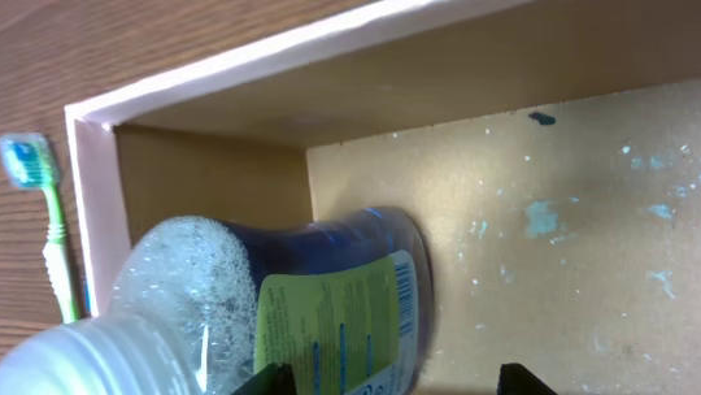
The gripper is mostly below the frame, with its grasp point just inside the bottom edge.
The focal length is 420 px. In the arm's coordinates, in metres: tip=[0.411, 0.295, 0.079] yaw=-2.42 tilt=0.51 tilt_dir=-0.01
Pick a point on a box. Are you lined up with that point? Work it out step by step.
Box: pixel (606, 205)
Spot straight below the gripper: (467, 300)
Offset right in the picture ≈ 0.048 m
Offset up in the picture ≈ 0.039 m
Picture right, in the arm's axes = (cos(yaw), sin(yaw)) = (cos(-2.42), sin(-2.42)) = (-0.751, -0.661)
Picture up, in the arm's axes = (-sin(yaw), cos(yaw)) = (0.661, -0.751)
Move = offset right * picture right + offset up * picture up = 0.048 * (-0.751, -0.661) + 0.039 * (0.661, -0.751) = (-0.010, -0.061) m
Target = tip + move = (0.411, 0.295) + (-0.010, -0.061) = (0.401, 0.234) m
Length of the move = sqrt((-0.010)^2 + (-0.061)^2) = 0.062 m
Lined up (within 0.02 m)? 0.062 >= 0.02, so no
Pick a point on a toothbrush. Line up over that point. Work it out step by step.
Toothbrush: pixel (30, 164)
Spot straight below the gripper: (467, 300)
Offset right in the picture ≈ -0.277 m
Offset up in the picture ≈ 0.060 m
Picture right, in the arm's axes = (cos(yaw), sin(yaw)) = (cos(-2.42), sin(-2.42)) = (-0.751, -0.661)
Picture up, in the arm's axes = (-sin(yaw), cos(yaw)) = (0.661, -0.751)
Move = offset right * picture right + offset up * picture up = -0.277 * (-0.751, -0.661) + 0.060 * (0.661, -0.751) = (0.248, 0.138) m
Target = tip + move = (0.411, 0.295) + (0.248, 0.138) = (0.659, 0.433) m
Length of the move = sqrt(0.248^2 + 0.138^2) = 0.284 m
Lined up before moving (within 0.02 m)? 0.284 >= 0.02, so no
